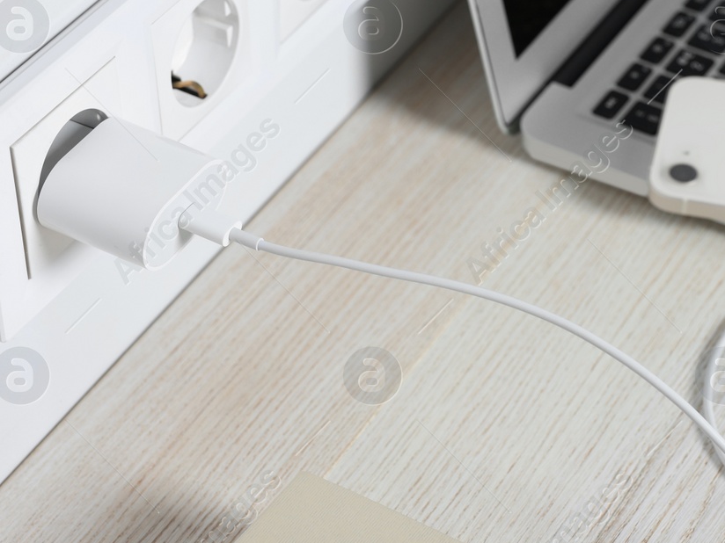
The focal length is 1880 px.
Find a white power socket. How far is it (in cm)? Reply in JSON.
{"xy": [208, 30], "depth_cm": 56.5}
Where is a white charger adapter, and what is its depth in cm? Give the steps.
Pixel: (134, 195)
Endpoints: (41, 182), (239, 223)
Size in the image = √((239 − 41)² + (223 − 182)²) = 202 px
Actual size ≈ 5.6 cm
Distance from the camera = focal length × actual size ÷ size in the image = 1880 × 5.6 ÷ 202 = 52.1 cm
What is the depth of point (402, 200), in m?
0.618
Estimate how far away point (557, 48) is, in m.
0.640
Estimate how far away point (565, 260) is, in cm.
60.2
